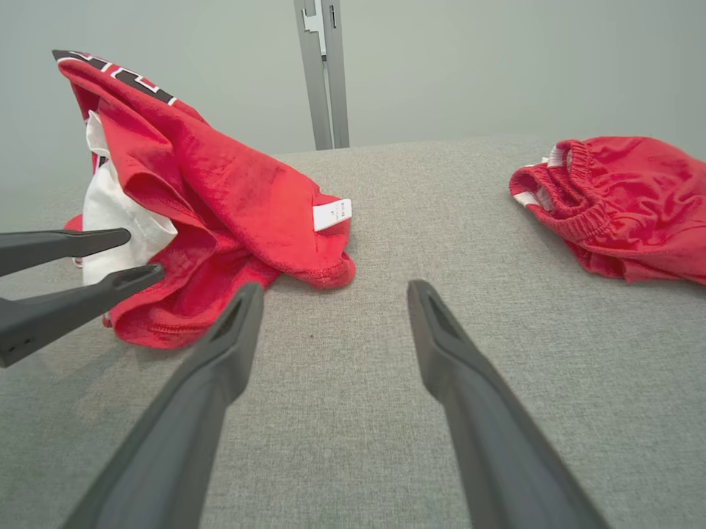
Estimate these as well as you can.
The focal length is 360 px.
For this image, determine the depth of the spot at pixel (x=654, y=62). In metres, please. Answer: 0.698 metres.
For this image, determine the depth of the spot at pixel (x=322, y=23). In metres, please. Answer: 0.641 metres.
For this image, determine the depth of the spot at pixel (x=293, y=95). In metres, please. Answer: 0.717 metres.
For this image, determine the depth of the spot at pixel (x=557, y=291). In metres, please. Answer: 0.259 metres.
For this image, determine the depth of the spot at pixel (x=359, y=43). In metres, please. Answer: 0.665 metres.
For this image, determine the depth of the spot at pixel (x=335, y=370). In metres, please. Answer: 0.222 metres.
